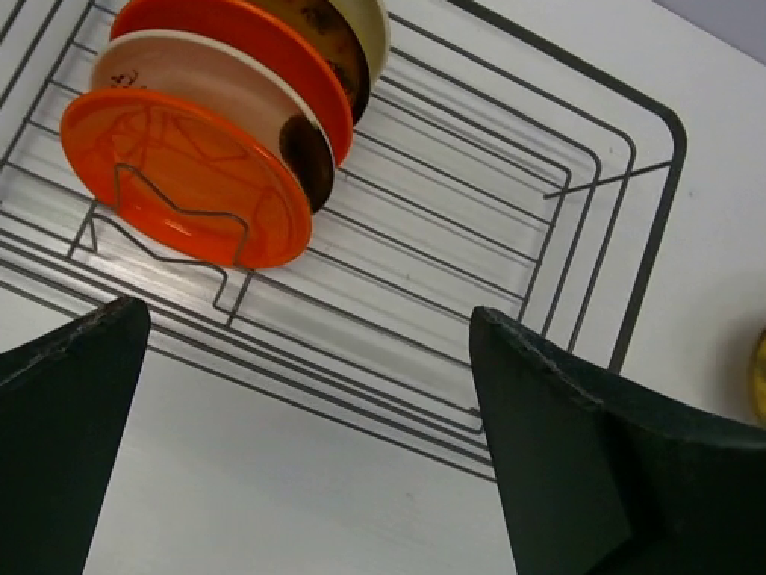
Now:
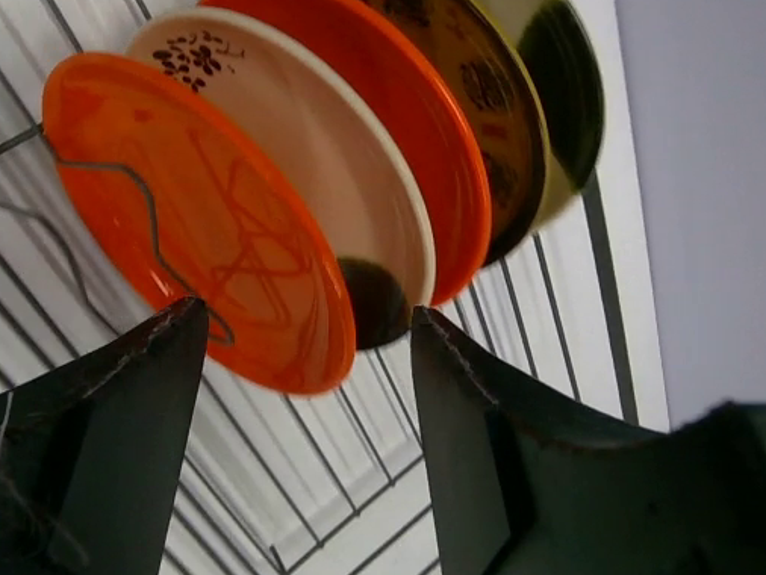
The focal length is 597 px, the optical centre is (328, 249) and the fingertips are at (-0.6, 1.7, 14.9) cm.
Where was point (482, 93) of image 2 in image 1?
out of view
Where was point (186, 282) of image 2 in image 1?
[200, 212]
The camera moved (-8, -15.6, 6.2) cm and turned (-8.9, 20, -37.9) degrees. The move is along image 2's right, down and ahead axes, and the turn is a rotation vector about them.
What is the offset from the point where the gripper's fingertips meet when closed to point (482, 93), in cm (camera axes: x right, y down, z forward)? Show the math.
In image 1: out of view, so can't triangulate
Depth by eye ≈ 20.4 cm
Right of the camera = (x - centre x) * depth / focal length = (482 - 328) * 20.4 / 597 = 5.3 cm
Down from the camera = (y - centre y) * depth / focal length = (93 - 249) * 20.4 / 597 = -5.3 cm
Offset = (right, down, depth) - fingertips = (5.3, -5.3, 20.4) - (-0.6, 1.7, 14.9) = (5.9, -7.0, 5.5) cm
Between the fingers? no
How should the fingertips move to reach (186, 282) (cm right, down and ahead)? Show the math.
In image 1: (200, 212)
Lens distortion: small
Without the rotation = (200, 212) rotated by (8.9, -20, 37.9) degrees = (57, -47)
Parallax in y = -47 - 282 = -329 px
Pixels from centre = -47 - 249 = -296 px
Depth = (focal length * move down - pixels from centre * move ahead) / parallax = (597 * (-15.6) - (-296) * 6.2) / (-329) = (-9313.2 - (-1835.2)) / (-329) = -7478 / (-329) = 22.7 cm
Right of the camera = (x - centre x) * depth / focal length = (186 - 328) * 22.7 / 597 = -5.4 cm
Down from the camera = (y - centre y) * depth / focal length = (282 - 249) * 22.7 / 597 = 1.3 cm
Offset = (right, down, depth) - fingertips = (-5.4, 1.3, 22.7) - (-0.6, 1.7, 14.9) = (-4.8, -0.4, 7.8) cm
Between the fingers? no
